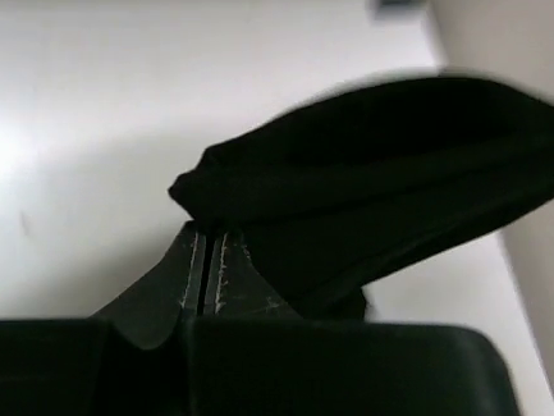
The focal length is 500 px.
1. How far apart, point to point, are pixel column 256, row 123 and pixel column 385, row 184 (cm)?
28.6 cm
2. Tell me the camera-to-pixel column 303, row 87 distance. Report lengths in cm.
51.3 cm
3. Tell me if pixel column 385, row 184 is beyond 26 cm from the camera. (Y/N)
N
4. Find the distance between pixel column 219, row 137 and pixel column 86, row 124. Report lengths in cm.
11.9 cm
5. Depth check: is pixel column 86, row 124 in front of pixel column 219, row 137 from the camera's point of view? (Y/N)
Y
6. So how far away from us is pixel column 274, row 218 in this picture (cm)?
17.4 cm
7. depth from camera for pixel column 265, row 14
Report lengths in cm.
49.3 cm
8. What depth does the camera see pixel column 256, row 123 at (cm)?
46.7 cm
